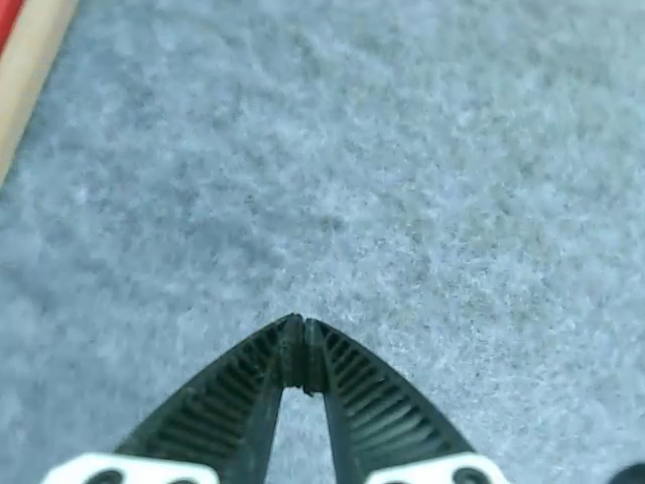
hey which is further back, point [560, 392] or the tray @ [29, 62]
point [560, 392]
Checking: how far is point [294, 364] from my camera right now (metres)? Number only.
0.114
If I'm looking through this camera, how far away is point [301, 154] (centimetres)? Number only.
15.8
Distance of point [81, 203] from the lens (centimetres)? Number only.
14.9
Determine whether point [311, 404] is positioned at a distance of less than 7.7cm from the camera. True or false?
false
